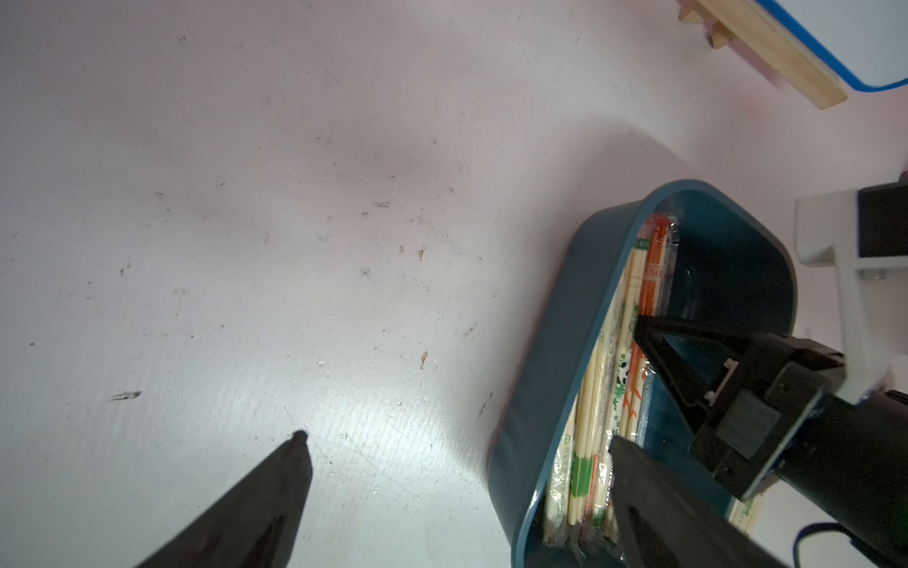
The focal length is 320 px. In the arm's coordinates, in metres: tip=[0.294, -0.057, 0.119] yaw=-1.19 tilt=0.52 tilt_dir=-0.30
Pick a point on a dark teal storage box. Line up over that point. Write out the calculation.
Dark teal storage box: pixel (733, 287)
Spot straight below the gripper: (397, 355)
Error right in the image ≈ 0.255 m
Error up in the image ≈ 0.034 m
Image right, in the arm's axes = (cos(yaw), sin(yaw)) = (cos(-1.19), sin(-1.19)) = (0.372, -0.928)
Image up, in the arm's axes = (-sin(yaw), cos(yaw)) = (0.928, 0.372)
Move = error right · image right + error up · image up = 0.255 · (0.372, -0.928) + 0.034 · (0.928, 0.372) = (0.126, -0.224) m
Goal = tip + move = (0.294, -0.057) + (0.126, -0.224) = (0.420, -0.281) m
Length of the move = √(0.126² + (-0.224)²) = 0.257 m
Lined up before the move (within 0.02 m)? 0.257 ≥ 0.02, so no
